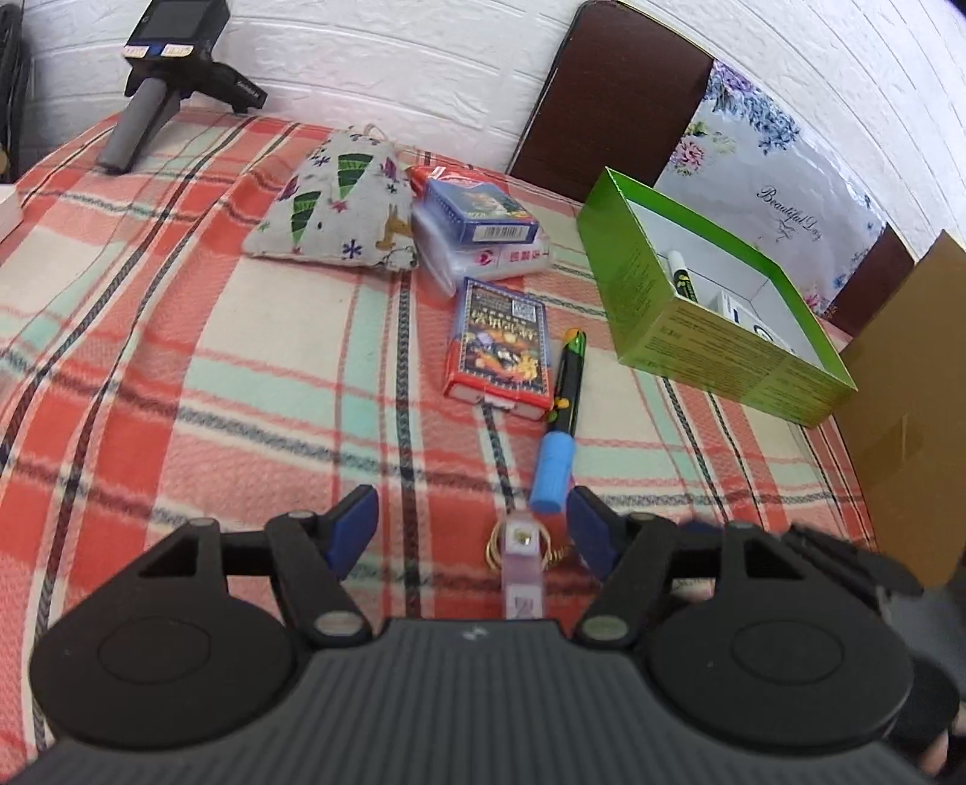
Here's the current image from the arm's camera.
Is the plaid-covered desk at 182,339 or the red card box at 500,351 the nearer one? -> plaid-covered desk
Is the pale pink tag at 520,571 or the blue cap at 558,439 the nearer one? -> pale pink tag
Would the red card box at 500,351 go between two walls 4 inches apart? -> Yes
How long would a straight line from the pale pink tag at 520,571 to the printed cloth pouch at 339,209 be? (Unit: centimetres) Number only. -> 21.9
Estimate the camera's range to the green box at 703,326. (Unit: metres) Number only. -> 0.277
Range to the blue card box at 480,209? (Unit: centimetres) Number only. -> 27.6
